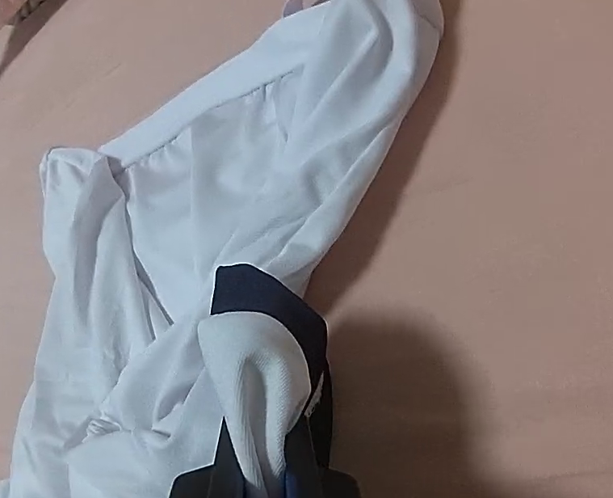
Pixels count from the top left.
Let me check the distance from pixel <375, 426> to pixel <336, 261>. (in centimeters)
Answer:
About 6.5 cm apart.
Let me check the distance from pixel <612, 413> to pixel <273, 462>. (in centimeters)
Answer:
About 9.7 cm apart.
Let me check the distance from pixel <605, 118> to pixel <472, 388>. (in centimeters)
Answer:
About 10.4 cm apart.
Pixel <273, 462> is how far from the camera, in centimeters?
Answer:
10.5 cm or so.
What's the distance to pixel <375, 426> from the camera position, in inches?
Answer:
6.3 in or so.
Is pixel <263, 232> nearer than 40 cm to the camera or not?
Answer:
yep
